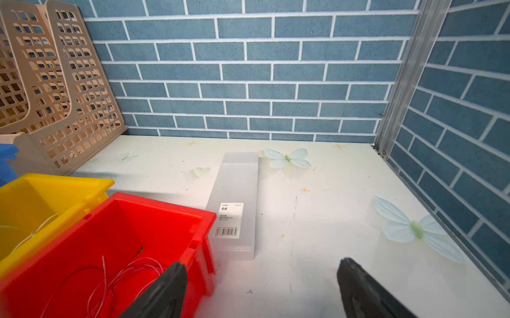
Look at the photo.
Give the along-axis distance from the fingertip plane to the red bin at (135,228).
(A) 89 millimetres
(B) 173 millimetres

(A) 89 millimetres

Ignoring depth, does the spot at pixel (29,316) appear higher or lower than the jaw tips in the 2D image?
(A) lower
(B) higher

(A) lower

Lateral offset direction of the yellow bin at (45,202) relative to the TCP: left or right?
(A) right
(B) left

(B) left

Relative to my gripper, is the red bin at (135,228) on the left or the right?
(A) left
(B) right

(A) left

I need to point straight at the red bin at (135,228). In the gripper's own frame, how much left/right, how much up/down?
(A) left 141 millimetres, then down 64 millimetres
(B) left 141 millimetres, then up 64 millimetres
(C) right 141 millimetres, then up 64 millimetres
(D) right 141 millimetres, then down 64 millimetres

(A) left 141 millimetres, then down 64 millimetres

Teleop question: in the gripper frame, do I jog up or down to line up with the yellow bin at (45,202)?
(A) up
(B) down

(B) down

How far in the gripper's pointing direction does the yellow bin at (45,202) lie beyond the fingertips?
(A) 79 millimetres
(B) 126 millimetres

(B) 126 millimetres

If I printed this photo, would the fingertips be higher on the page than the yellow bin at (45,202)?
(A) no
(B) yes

(A) no

